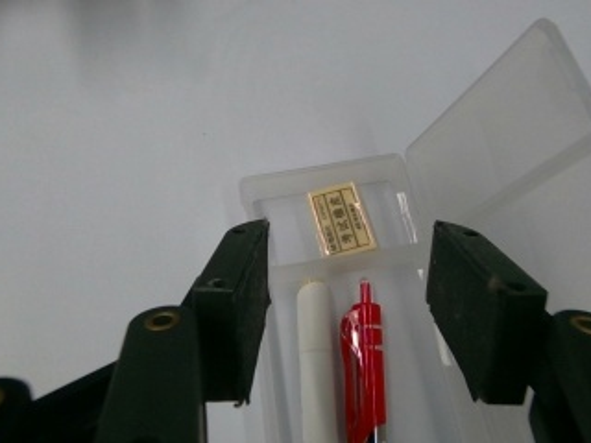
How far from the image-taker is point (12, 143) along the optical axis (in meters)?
0.21

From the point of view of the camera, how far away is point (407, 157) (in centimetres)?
19.3

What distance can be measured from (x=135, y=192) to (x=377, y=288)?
0.401 feet

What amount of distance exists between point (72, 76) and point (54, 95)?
0.048ft

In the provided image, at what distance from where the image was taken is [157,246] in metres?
0.18

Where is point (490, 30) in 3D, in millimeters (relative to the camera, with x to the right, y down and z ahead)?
(111, -109, 223)

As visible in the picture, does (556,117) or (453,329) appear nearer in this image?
(453,329)

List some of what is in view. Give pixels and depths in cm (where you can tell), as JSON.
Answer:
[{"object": "small labelled eraser", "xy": [340, 218], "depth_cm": 16.6}, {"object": "white stick", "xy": [316, 360], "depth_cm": 15.3}, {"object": "clear plastic case", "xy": [287, 248]}, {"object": "red pen", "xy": [364, 368], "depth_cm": 14.7}]

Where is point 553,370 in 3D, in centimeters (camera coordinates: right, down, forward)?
(4.2, 2.4, 6.3)

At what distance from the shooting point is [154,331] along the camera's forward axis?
66 millimetres

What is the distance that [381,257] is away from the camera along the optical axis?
0.572ft

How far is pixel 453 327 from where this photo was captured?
3.36 inches

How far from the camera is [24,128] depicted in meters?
0.22

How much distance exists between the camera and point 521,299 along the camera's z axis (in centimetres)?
6.6

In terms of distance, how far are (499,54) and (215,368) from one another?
0.23 meters

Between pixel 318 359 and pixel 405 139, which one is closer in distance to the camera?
pixel 318 359

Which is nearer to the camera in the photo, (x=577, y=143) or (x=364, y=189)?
(x=577, y=143)

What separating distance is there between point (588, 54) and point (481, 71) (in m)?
0.06
